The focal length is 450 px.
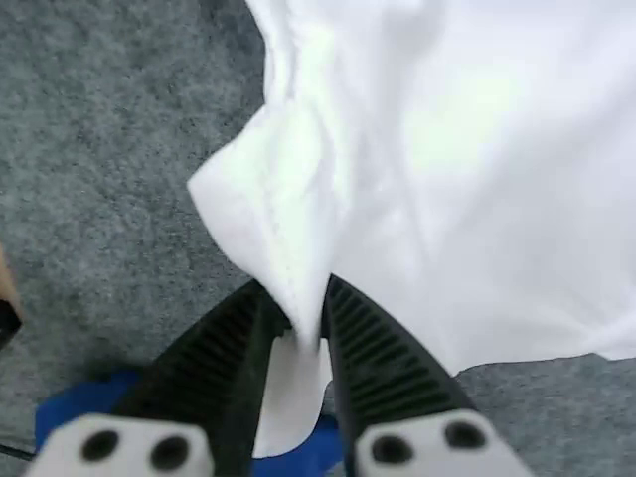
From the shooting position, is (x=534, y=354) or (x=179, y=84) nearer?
(x=179, y=84)

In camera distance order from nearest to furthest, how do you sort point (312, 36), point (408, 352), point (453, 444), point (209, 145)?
point (453, 444) < point (408, 352) < point (312, 36) < point (209, 145)

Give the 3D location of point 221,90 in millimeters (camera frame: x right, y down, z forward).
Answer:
(-31, -49, 157)

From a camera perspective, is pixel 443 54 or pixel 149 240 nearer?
pixel 443 54

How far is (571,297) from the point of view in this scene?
7.56 inches

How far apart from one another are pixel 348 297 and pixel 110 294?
12.7 centimetres

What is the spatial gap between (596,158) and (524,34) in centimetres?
5.5

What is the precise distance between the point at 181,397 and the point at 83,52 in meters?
0.125

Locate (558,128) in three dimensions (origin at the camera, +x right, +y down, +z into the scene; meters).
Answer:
(0.088, -0.036, 0.160)

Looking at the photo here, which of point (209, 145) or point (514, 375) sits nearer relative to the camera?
point (209, 145)

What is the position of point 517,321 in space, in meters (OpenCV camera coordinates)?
(0.090, 0.039, 0.196)

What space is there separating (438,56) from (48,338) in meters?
0.205

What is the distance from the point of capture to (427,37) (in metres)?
0.147

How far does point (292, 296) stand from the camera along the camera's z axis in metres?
0.128

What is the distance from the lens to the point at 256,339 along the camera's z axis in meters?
0.106

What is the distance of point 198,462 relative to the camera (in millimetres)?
72

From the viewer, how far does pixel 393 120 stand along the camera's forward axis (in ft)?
0.516

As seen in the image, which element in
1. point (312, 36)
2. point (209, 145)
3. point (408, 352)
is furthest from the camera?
point (209, 145)

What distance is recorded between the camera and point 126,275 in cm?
19.5

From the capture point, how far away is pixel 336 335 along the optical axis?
107 mm

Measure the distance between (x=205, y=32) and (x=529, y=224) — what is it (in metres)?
0.139

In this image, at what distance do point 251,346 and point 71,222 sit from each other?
4.76 inches

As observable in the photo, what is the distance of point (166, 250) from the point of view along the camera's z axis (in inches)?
7.45
